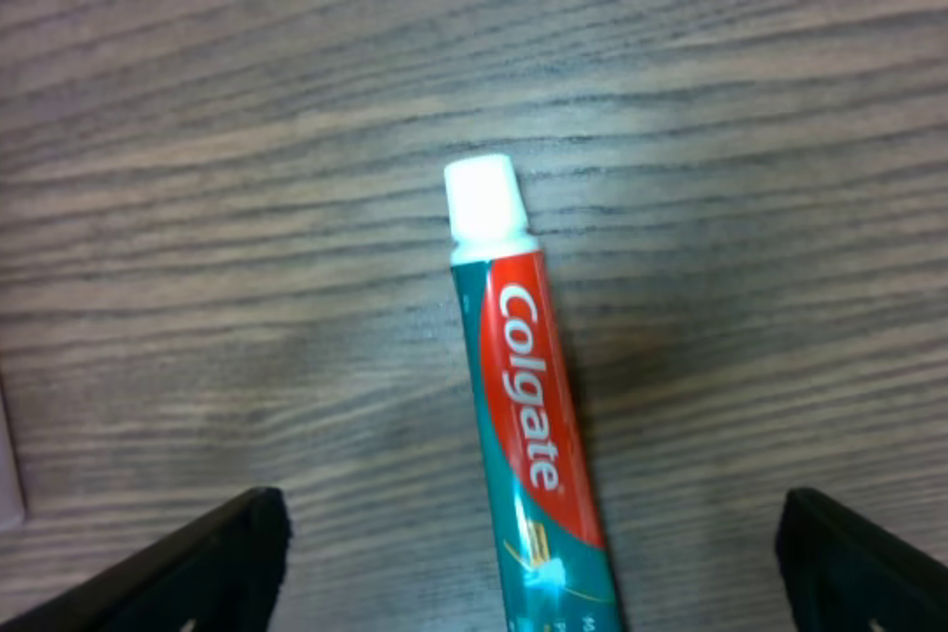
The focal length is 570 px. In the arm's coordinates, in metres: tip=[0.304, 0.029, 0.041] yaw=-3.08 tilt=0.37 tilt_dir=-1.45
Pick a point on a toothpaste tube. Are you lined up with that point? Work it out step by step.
Toothpaste tube: pixel (555, 576)
Spot straight below the gripper: (528, 461)
Error right in the picture ≈ 0.005 m
Error up in the picture ≈ -0.025 m
Picture right, in the arm's axes = (cos(yaw), sin(yaw)) = (cos(-3.08), sin(-3.08)) = (-0.998, -0.062)
Picture up, in the arm's axes = (-sin(yaw), cos(yaw)) = (0.062, -0.998)
Move = error right × picture right + error up × picture up = 0.005 × (-0.998, -0.062) + (-0.025) × (0.062, -0.998) = (-0.007, 0.025) m
Goal = tip + move = (0.304, 0.029) + (-0.007, 0.025) = (0.297, 0.054) m
Length of the move = √((-0.007)² + 0.025²) = 0.026 m
Lined up (within 0.02 m)? 0.026 ≥ 0.02, so no
